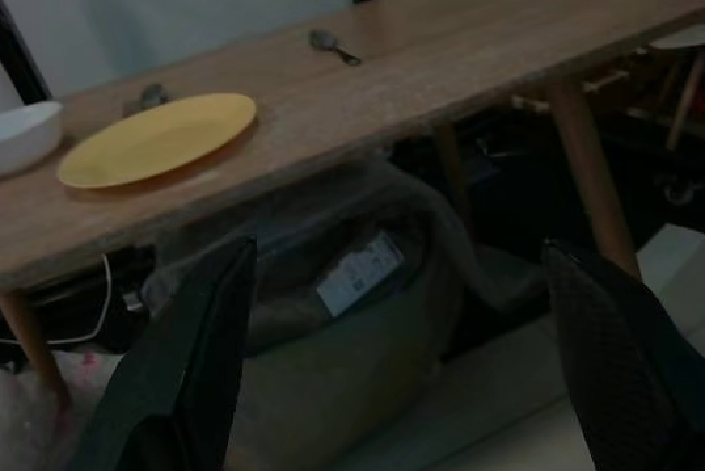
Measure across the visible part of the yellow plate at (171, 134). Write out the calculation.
Physical size ≈ 21.5 cm
Edges: (60, 179), (254, 102)
Apparent size = √((254 - 60)² + (179 - 102)²) = 209 px
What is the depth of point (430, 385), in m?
1.05
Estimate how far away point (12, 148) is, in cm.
61.0
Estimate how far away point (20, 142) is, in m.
0.61
